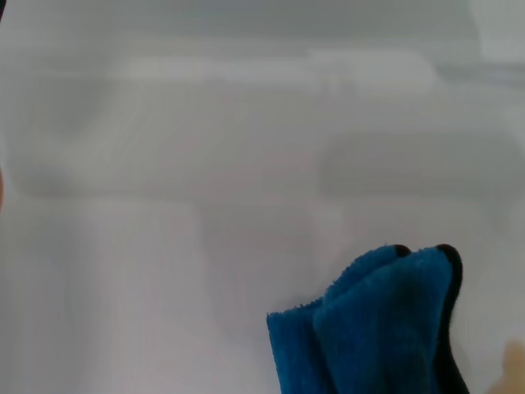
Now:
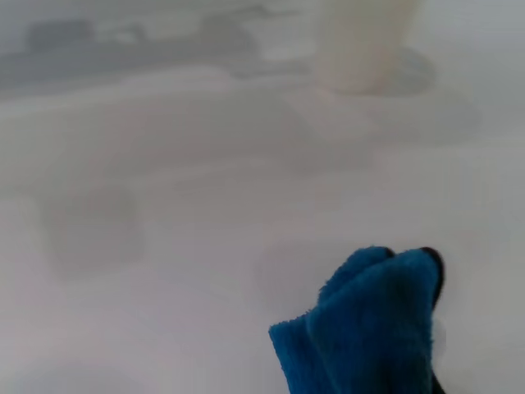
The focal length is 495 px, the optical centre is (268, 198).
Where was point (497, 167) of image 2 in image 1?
out of view
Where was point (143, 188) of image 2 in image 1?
[327, 221]
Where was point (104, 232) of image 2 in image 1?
[278, 275]
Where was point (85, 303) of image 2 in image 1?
[252, 373]
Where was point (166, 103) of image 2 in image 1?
[361, 98]
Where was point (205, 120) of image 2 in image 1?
[408, 134]
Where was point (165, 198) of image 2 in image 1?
[352, 242]
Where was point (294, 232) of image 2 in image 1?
[510, 336]
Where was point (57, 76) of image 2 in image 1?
[235, 31]
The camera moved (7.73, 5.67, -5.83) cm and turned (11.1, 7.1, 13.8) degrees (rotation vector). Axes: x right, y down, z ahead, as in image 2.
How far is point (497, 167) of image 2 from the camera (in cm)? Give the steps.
Match in image 1: out of view, so can't triangulate
Depth by eye ~ 30.6 cm
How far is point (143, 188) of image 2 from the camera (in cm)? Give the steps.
Match in image 1: (327, 221)
Lens distortion: small
Without the rotation = (327, 221) rotated by (-11.1, -7.1, -13.8) degrees = (282, 310)
Shift in x = 282 - 143 = 139 px
Pixels from centre = 282 - 268 = 14 px
Depth = (focal length * move right - pixels from centre * move ahead) / shift = (495 * 7.73 - 14 * (-5.83)) / 139 = (3826.35 - (-81.62)) / 139 = 3907.97 / 139 = 28.1 cm
